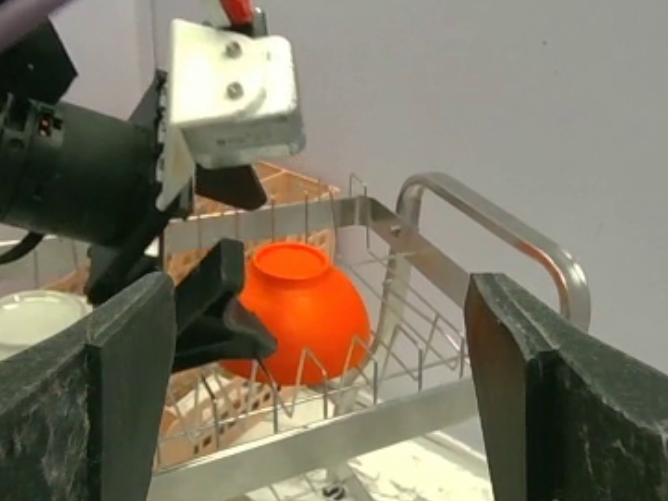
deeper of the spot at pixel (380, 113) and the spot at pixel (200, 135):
The spot at pixel (380, 113)
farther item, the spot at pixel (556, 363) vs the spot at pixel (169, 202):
The spot at pixel (169, 202)
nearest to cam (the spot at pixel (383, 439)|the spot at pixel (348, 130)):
The spot at pixel (383, 439)
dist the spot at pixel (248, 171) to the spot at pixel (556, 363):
32 cm
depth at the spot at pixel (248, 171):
40 cm
